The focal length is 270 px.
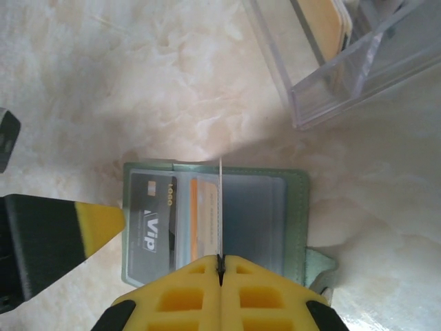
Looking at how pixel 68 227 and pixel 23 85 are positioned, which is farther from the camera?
pixel 23 85

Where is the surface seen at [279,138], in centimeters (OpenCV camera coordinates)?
(3.3, -1.7, 15.3)

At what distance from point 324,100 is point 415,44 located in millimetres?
42

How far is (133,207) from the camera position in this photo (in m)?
0.219

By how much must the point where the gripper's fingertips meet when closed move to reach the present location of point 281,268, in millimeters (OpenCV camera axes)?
(33, 20, 56)

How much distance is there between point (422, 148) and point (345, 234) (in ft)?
0.166

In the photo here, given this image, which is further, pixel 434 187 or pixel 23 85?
pixel 23 85

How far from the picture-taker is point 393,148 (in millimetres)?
119

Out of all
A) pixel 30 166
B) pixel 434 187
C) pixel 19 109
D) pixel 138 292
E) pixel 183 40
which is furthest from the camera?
pixel 19 109

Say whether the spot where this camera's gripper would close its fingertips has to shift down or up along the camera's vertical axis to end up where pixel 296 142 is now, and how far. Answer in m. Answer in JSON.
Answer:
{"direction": "up", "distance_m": 0.049}

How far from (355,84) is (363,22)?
3.0 cm

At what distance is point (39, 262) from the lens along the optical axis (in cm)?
15.2

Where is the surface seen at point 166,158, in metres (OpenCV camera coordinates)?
(-0.042, -0.008, 0.211)

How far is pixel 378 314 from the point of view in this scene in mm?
122

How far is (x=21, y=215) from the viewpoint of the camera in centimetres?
15.1

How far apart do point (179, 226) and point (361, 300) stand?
0.115 m

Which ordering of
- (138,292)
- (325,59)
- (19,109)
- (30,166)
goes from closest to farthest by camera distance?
(138,292), (325,59), (30,166), (19,109)

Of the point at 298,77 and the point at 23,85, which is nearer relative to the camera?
the point at 298,77

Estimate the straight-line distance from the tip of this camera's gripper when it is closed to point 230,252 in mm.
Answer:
75

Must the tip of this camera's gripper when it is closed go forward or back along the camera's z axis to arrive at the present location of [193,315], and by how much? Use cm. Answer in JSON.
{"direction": "back", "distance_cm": 3.5}

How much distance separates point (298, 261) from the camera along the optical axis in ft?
0.462

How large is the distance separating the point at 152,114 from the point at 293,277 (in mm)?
160

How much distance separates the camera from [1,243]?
0.149 metres

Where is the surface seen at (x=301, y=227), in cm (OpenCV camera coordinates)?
(4.2, 3.1, 14.2)

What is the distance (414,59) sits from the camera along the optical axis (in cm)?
11.4

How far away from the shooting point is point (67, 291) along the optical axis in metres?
0.314

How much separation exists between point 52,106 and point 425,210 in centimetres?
39.5
